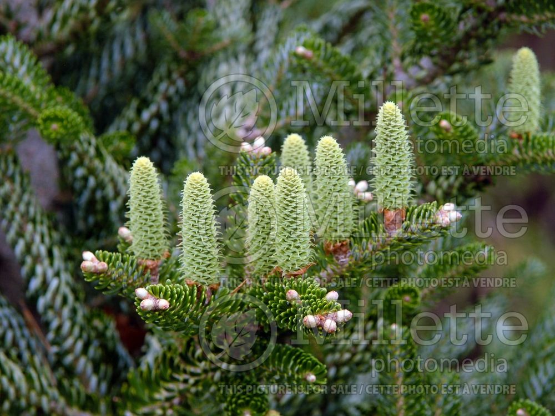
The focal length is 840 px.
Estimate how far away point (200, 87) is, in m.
0.543
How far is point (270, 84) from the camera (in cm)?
52.0
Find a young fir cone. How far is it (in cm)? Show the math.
Position in the image: (392, 166)
Opposite edges: (390, 101), (393, 232)
Size in the image = √((393 − 390)² + (232 − 101)²) = 131 px
True size ≈ 5.7 cm
Distance from the camera = focal length × true size / size in the image = 840 × 5.7 / 131 = 36.5 cm
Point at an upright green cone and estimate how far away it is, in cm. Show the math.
Position in the image: (198, 232)
Opposite edges: (195, 172), (202, 284)
Size in the image = √((202 − 195)² + (284 − 172)²) = 112 px
True size ≈ 4.7 cm
Distance from the camera = focal length × true size / size in the image = 840 × 4.7 / 112 = 35.2 cm
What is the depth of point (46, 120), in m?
0.421
